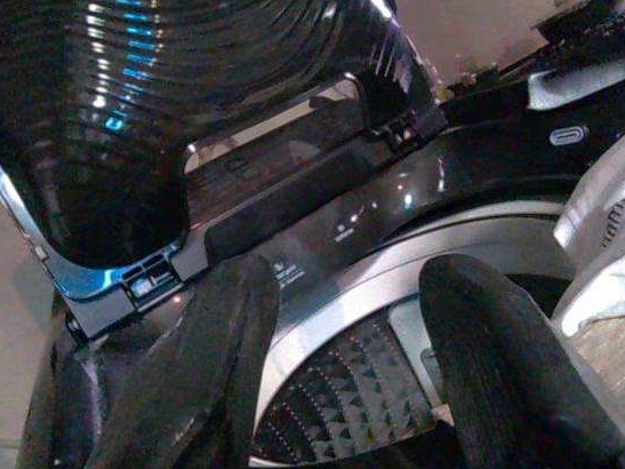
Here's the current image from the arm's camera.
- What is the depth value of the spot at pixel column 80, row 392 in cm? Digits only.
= 32.0
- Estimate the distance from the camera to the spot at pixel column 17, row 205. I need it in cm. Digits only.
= 39.6
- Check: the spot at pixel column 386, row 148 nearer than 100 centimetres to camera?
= yes
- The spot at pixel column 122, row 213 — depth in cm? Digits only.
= 41.2
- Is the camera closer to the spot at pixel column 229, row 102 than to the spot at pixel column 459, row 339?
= no
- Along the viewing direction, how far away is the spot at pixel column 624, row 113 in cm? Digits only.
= 40.0
